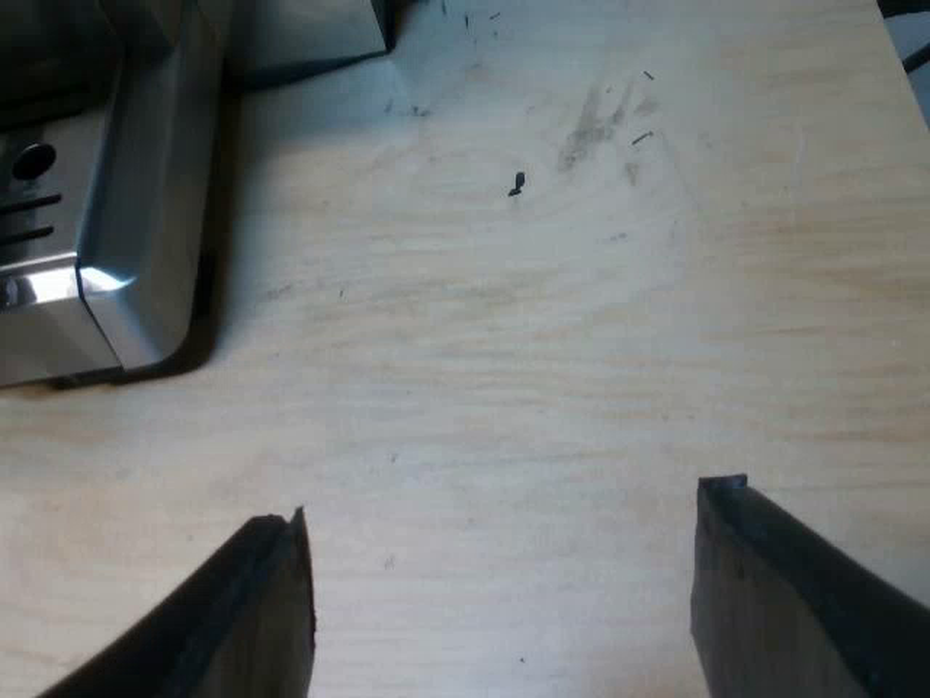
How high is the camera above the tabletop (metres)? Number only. 0.281
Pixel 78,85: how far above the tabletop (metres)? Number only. 0.056
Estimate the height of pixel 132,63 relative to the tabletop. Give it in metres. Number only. 0.055
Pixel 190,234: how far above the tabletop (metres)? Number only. 0.028
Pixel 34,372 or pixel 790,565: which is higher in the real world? pixel 790,565
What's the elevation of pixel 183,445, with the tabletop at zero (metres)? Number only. 0.000
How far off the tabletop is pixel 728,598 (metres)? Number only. 0.172
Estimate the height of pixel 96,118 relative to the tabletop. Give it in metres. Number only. 0.057
